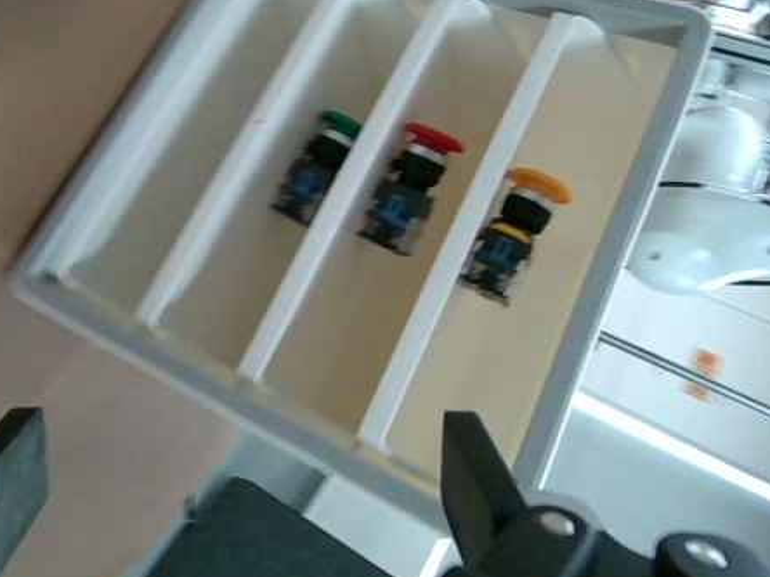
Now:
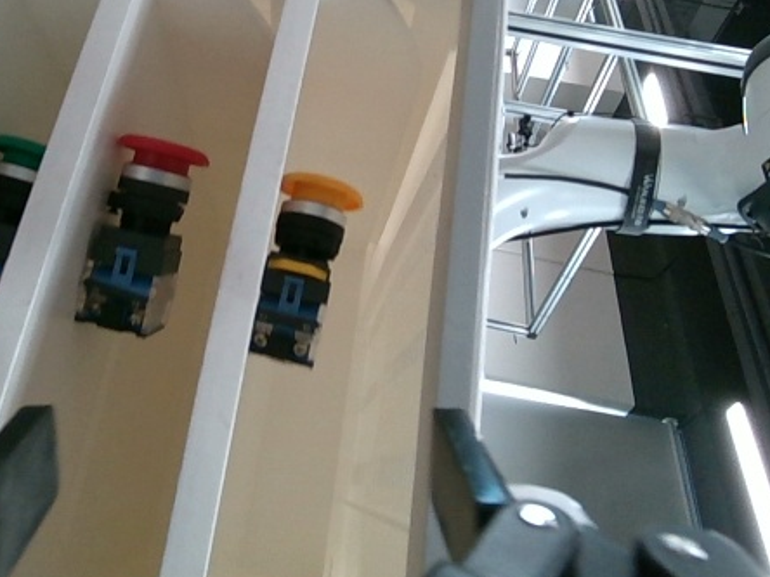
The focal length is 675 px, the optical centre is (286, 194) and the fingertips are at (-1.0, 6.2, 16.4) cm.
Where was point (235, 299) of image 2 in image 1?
[457, 242]
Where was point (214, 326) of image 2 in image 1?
[439, 256]
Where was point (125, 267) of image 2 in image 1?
[395, 207]
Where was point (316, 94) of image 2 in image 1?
[552, 114]
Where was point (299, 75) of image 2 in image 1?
[533, 102]
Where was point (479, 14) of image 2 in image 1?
[676, 76]
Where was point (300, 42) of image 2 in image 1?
[539, 80]
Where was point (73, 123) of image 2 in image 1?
[381, 113]
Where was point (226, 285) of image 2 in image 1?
[453, 231]
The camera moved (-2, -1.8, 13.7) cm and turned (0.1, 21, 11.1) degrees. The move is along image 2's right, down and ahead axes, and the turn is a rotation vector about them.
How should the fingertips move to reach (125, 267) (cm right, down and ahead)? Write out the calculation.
In image 1: (395, 207)
Lens distortion: small
Without the rotation = (395, 207) rotated by (-0.1, -21, -11.1) degrees = (147, 211)
Parallax in y = 211 − 267 = -56 px
Pixels from centre = 211 − 194 = 17 px
Depth = (focal length × move down − pixels from centre × move ahead) / parallax = (675 × (-1.8) − 17 × 13.7) / (-56) = (-1215 − 232.9) / (-56) = -1447.9 / (-56) = 25.9 cm
Right of the camera = (x − centre x) × depth / focal length = (125 − 286) × 25.9 / 675 = -6.2 cm
Down from the camera = (y − centre y) × depth / focal length = (267 − 194) × 25.9 / 675 = 2.8 cm
From the fingertips = (right, down, depth) − fingertips = (-6.2, 2.8, 25.9) − (-1.0, 6.2, 16.4) = (-5.2, -3.4, 9.5) cm
Between the fingers? no
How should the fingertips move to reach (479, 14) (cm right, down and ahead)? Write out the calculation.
In image 1: (676, 76)
Lens distortion: small
Without the rotation = (676, 76) rotated by (-0.1, -21, -11.1) degrees = (369, 49)
Parallax in x = 369 − 479 = -110 px
Pixels from centre = 369 − 286 = 83 px
Depth = (focal length × move right − pixels from centre × move ahead) / parallax = (675 × (-2) − 83 × 13.7) / (-110) = (-1350 − 1137.1) / (-110) = -2487.1 / (-110) = 22.6 cm
Right of the camera = (x − centre x) × depth / focal length = (479 − 286) × 22.6 / 675 = 6.5 cm
Down from the camera = (y − centre y) × depth / focal length = (14 − 194) × 22.6 / 675 = -6.0 cm
From the fingertips = (right, down, depth) − fingertips = (6.5, -6.0, 22.6) − (-1.0, 6.2, 16.4) = (7.5, -12.2, 6.2) cm
Between the fingers? no
